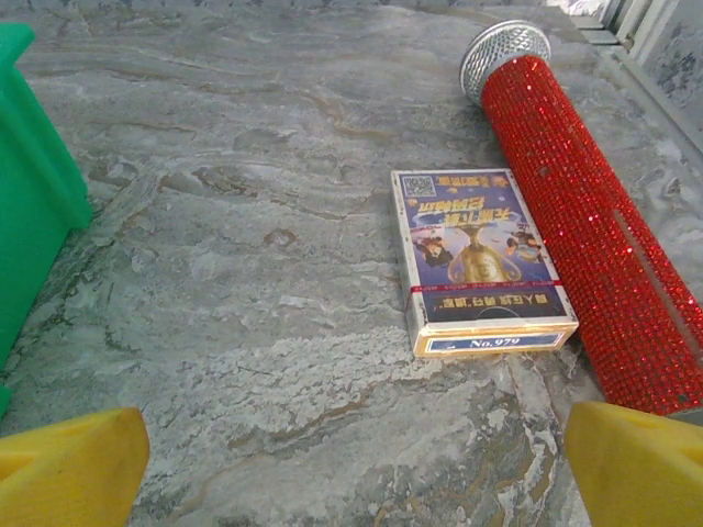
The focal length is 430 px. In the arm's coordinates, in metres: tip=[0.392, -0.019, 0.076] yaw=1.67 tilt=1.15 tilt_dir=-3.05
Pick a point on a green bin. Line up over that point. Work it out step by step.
Green bin: at (45, 203)
Going straight down, the gripper lands at: (354, 490)
Offset right in the picture ≈ -0.130 m
Offset up in the picture ≈ 0.102 m
Picture right, in the arm's axes = (cos(yaw), sin(yaw)) = (cos(1.67), sin(1.67)) = (-0.099, 0.995)
Picture up, in the arm's axes = (-sin(yaw), cos(yaw)) = (-0.995, -0.099)
Move = offset right · picture right + offset up · picture up = -0.130 · (-0.099, 0.995) + 0.102 · (-0.995, -0.099) = (-0.089, -0.139) m
New position = tip + move = (0.392, -0.019) + (-0.089, -0.139) = (0.303, -0.158) m
Distance to move = √((-0.089)² + (-0.139)²) = 0.165 m
Already lined up (within 0.02 m)? 0.165 ≥ 0.02, so no
